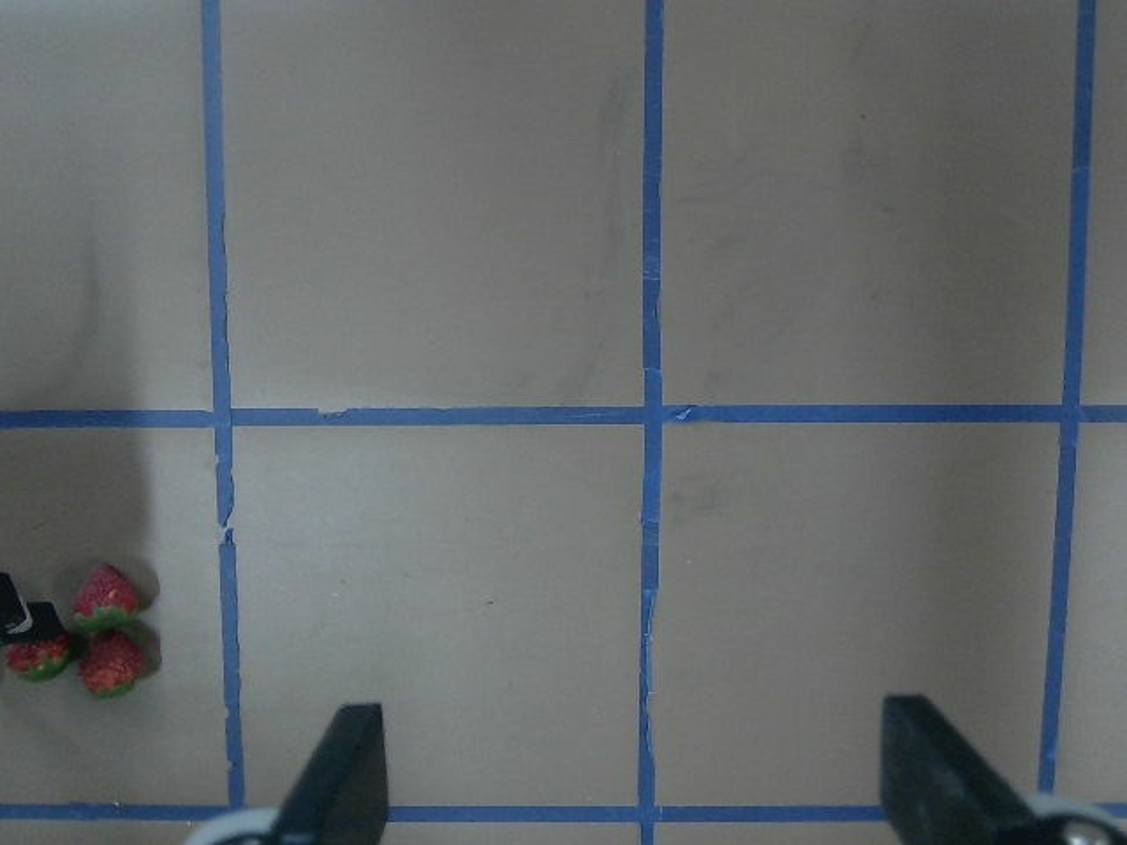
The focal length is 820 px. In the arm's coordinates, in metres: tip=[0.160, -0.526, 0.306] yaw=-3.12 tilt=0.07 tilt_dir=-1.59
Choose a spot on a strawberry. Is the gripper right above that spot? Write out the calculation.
Strawberry: pixel (108, 602)
Spot straight below the gripper: (592, 511)
Gap right in the picture ≈ -0.267 m
Gap up in the picture ≈ -0.042 m
Picture right, in the arm's axes = (cos(yaw), sin(yaw)) = (cos(-3.12), sin(-3.12)) = (-1.000, -0.022)
Picture up, in the arm's axes = (-sin(yaw), cos(yaw)) = (0.022, -1.000)
Move = gap right × picture right + gap up × picture up = -0.267 × (-1.000, -0.022) + (-0.042) × (0.022, -1.000) = (0.266, 0.048) m
Goal = tip + move = (0.160, -0.526) + (0.266, 0.048) = (0.426, -0.478) m
Length of the move = √(0.266² + 0.048²) = 0.270 m
Lined up (within 0.02 m)? 0.270 ≥ 0.02, so no
